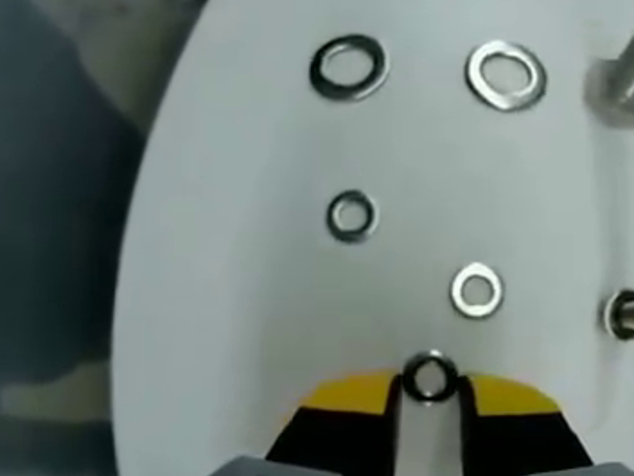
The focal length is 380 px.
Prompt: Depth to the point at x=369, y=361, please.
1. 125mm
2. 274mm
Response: 1. 125mm

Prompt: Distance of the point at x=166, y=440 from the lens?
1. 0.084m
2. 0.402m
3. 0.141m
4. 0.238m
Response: 3. 0.141m

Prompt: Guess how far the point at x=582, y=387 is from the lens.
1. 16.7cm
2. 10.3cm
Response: 2. 10.3cm

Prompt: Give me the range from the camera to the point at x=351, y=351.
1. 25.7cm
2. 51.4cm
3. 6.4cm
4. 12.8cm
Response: 4. 12.8cm

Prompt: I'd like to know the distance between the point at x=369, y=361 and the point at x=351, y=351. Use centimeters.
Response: 0.7cm.

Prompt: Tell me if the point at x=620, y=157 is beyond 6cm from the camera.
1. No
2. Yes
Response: 2. Yes

